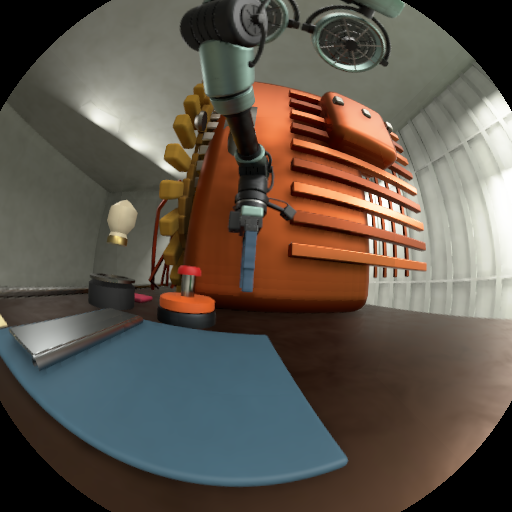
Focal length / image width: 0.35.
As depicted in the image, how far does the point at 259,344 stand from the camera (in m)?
0.203

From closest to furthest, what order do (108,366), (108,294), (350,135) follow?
(108,366) → (108,294) → (350,135)

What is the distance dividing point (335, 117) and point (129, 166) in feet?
15.053

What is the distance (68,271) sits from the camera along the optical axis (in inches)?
113.10

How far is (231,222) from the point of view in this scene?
0.323 metres

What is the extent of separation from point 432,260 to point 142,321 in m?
2.444

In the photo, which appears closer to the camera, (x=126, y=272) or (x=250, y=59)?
(x=250, y=59)

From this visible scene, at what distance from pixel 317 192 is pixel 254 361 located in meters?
0.433

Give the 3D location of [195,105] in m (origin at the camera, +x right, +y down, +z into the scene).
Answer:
(-0.174, -0.433, 0.359)

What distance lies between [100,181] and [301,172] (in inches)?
238.06

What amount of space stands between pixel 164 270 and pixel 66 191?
5.103 metres

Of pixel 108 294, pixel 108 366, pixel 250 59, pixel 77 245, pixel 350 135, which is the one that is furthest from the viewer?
pixel 77 245

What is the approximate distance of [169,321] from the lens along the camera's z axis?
0.809 feet

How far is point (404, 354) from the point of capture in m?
0.147

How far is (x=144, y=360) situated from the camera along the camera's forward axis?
0.372 feet

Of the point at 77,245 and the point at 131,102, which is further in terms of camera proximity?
the point at 77,245

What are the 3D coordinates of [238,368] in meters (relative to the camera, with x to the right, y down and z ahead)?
(-0.016, 0.100, 0.136)

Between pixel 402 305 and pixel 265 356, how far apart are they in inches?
98.50

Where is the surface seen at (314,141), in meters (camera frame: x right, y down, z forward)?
(0.201, -0.394, 0.499)

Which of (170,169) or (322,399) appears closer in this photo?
(322,399)

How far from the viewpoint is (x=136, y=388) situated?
7.4cm

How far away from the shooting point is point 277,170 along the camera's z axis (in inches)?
18.27

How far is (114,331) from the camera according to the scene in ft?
0.450
